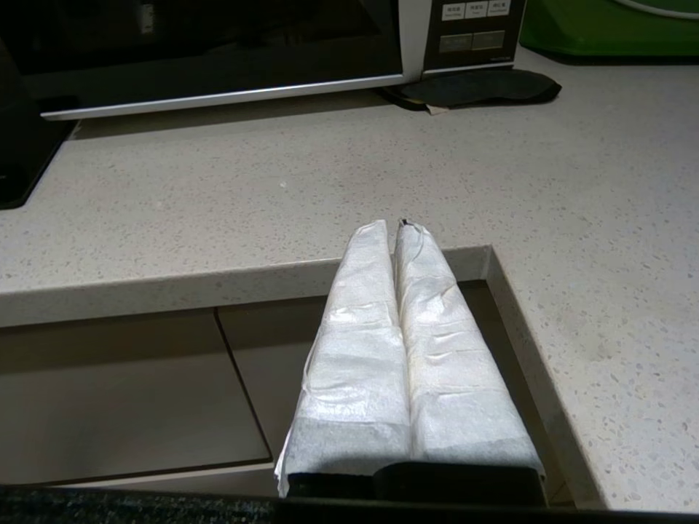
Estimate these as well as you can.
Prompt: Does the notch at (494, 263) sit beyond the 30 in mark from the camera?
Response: No

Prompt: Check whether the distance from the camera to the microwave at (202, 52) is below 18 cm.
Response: No

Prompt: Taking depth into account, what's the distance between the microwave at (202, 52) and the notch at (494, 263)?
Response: 31.2 cm

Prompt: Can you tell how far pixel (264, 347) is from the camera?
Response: 37.6 cm

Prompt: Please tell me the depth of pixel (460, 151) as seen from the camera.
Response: 41.2 cm

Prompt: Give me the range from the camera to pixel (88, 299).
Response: 33.3 cm

